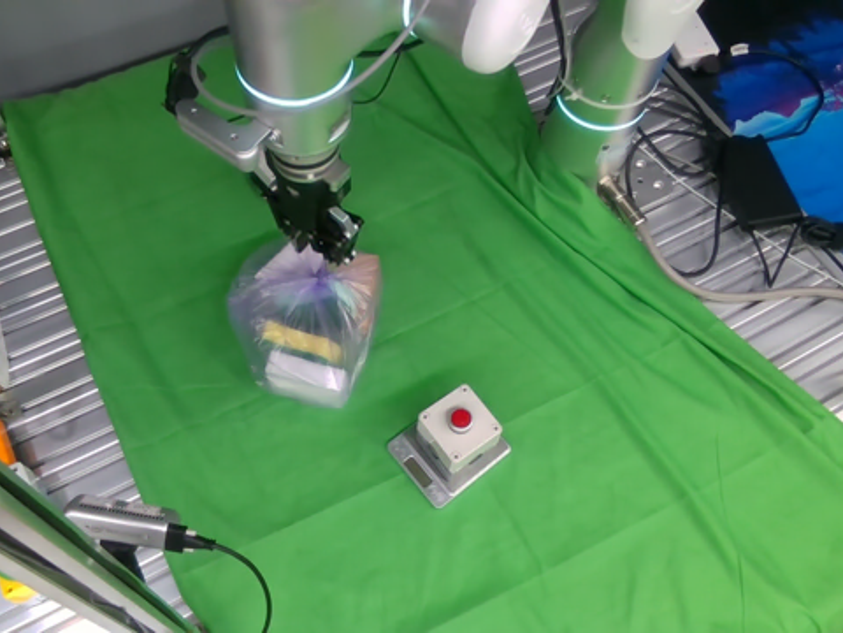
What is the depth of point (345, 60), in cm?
66.7
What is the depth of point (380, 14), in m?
0.647
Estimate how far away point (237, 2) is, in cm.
59.5
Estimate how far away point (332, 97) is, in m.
0.691
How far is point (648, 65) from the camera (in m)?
0.993
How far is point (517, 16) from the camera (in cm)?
62.4
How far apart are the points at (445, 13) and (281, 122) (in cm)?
16.7
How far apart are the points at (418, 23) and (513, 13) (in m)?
0.080
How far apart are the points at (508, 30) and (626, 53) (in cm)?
39.8
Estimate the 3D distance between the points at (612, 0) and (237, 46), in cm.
48.0
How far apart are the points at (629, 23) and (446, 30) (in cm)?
37.1
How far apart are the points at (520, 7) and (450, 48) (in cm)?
6.4
